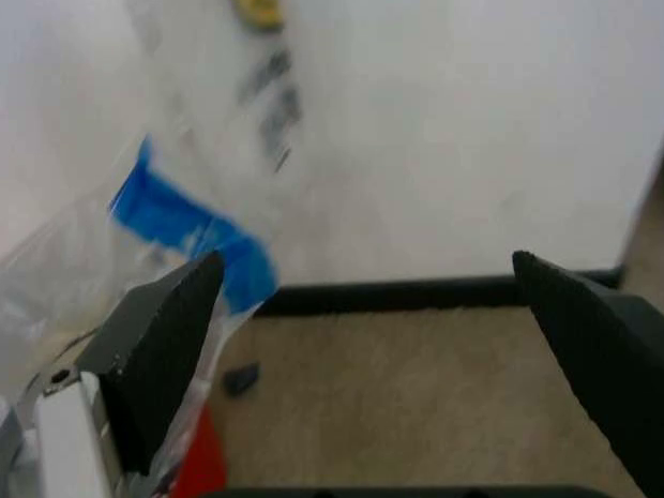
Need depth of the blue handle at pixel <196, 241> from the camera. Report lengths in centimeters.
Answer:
29.3
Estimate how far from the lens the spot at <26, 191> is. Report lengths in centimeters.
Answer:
55.2
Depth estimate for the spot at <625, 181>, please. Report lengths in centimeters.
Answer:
46.1
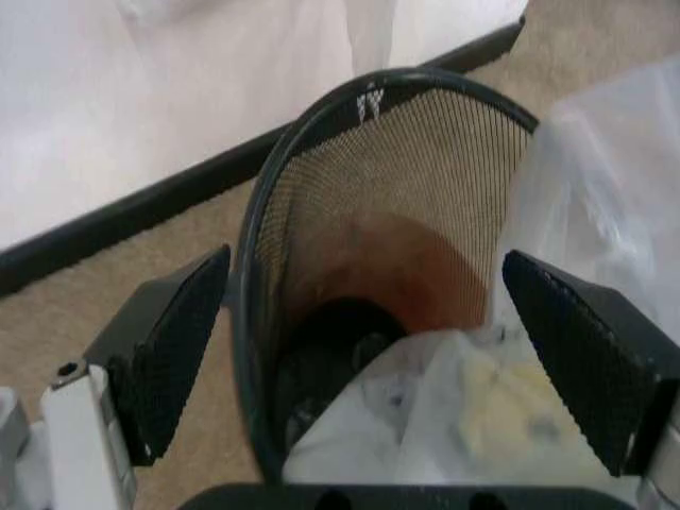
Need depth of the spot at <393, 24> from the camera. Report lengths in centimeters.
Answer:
43.1
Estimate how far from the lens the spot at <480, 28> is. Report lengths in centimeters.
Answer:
54.3
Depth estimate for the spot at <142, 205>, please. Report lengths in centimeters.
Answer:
39.2
